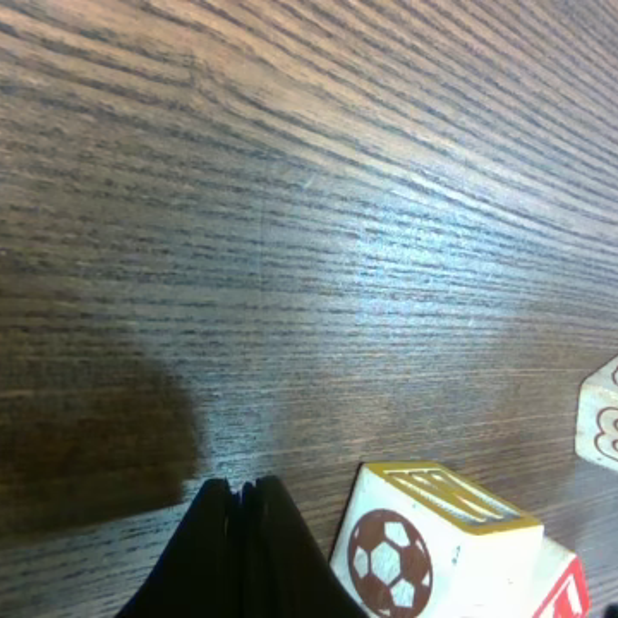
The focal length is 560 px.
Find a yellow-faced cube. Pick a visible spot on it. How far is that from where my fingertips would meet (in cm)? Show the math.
Where the fingertips would meet: at (241, 508), depth ≈ 9.5 cm
Yellow-faced cube: at (438, 543), depth ≈ 10.6 cm
Forward = object depth - fingertip depth = 10.6 - 9.5 = 1.1 cm
Right of the fingertips ≈ 3.8 cm
Down from the fingertips ≈ 1.1 cm
Straight-line distance = sqrt(forward^2 + right^2 + down^2) = sqrt(1.1^2 + 3.8^2 + 1.1^2) = 4.1 cm
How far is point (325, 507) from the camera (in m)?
0.123
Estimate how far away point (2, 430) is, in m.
0.080
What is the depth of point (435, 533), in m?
0.107
